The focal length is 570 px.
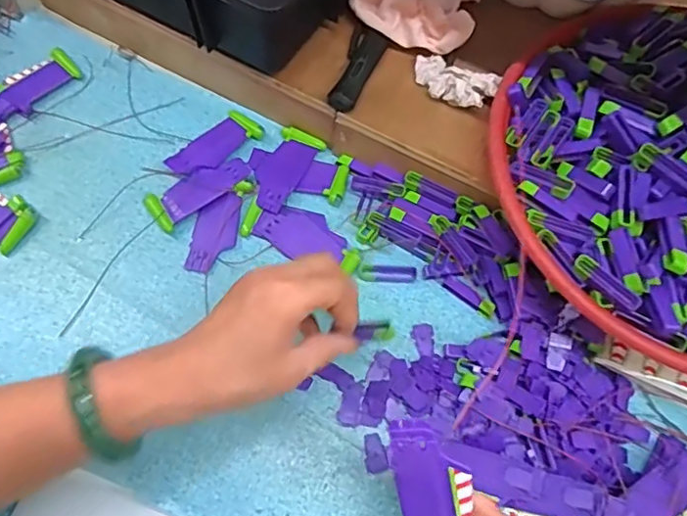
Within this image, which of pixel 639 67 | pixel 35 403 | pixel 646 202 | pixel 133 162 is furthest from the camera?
pixel 133 162

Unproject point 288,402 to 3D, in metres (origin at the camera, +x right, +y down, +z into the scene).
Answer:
(-0.042, 0.109, 0.428)

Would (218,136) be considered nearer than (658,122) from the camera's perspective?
No

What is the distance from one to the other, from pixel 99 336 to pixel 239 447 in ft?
0.46

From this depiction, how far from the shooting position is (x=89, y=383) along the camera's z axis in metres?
0.32

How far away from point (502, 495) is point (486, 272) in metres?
0.16

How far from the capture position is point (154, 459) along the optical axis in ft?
1.33

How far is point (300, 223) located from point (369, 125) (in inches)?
3.91

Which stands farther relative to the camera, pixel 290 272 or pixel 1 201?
pixel 1 201

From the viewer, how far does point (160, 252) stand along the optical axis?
0.47m

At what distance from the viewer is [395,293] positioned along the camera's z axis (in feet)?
1.53

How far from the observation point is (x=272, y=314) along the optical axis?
1.062 ft

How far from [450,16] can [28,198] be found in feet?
1.27

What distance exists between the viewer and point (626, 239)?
0.40 metres

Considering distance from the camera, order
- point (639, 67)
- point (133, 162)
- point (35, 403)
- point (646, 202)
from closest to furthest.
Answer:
point (35, 403) → point (646, 202) → point (639, 67) → point (133, 162)

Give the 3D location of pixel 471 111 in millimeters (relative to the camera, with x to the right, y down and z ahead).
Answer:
(103, -120, 466)

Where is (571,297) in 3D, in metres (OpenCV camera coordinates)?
(0.155, 0.027, 0.398)

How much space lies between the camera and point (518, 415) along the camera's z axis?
420 millimetres

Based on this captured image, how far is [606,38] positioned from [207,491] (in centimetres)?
46.8

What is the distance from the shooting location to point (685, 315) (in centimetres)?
37.9

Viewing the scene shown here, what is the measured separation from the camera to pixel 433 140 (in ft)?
1.51

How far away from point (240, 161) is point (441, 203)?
0.18 metres
